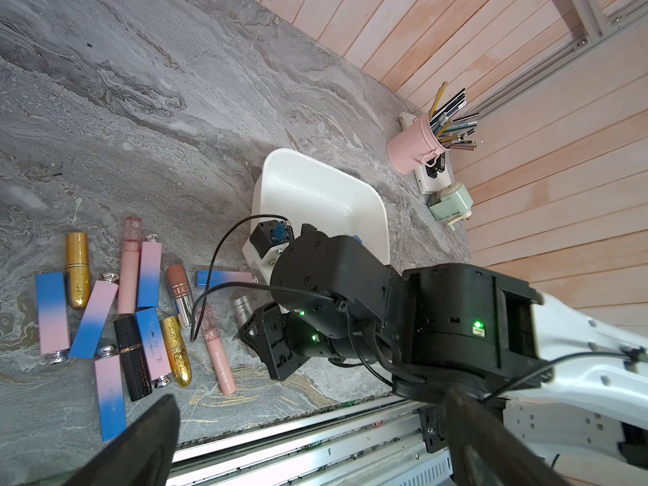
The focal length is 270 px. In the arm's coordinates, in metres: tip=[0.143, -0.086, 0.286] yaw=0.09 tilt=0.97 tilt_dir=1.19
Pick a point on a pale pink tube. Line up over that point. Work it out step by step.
Pale pink tube: at (211, 331)
Where the gripper would land: (180, 371)
Offset right in the picture ≈ 0.029 m
Offset up in the picture ≈ 0.040 m
Picture right, in the arm's axes = (cos(yaw), sin(yaw)) = (cos(0.09), sin(0.09)) = (0.996, 0.090)
Picture up, in the arm's axes = (-sin(yaw), cos(yaw)) = (-0.090, 0.996)
Move = offset right * picture right + offset up * picture up = 0.029 * (0.996, 0.090) + 0.040 * (-0.090, 0.996) = (0.025, 0.042) m
Target = tip + move = (0.143, -0.086) + (0.025, 0.042) = (0.168, -0.044) m
Distance to move = sqrt(0.025^2 + 0.042^2) = 0.049 m
Lined up before moving (within 0.02 m)? 0.049 >= 0.02, so no
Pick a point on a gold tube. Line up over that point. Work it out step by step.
Gold tube: at (78, 268)
Where the gripper would land: (180, 371)
Offset right in the picture ≈ -0.108 m
Offset up in the picture ≈ 0.091 m
Picture right, in the arm's axes = (cos(yaw), sin(yaw)) = (cos(0.09), sin(0.09)) = (0.996, 0.090)
Picture up, in the arm's axes = (-sin(yaw), cos(yaw)) = (-0.090, 0.996)
Move = offset right * picture right + offset up * picture up = -0.108 * (0.996, 0.090) + 0.091 * (-0.090, 0.996) = (-0.116, 0.081) m
Target = tip + move = (0.143, -0.086) + (-0.116, 0.081) = (0.027, -0.005) m
Distance to move = sqrt((-0.116)^2 + 0.081^2) = 0.141 m
Lined up before moving (within 0.02 m)? 0.141 >= 0.02, so no
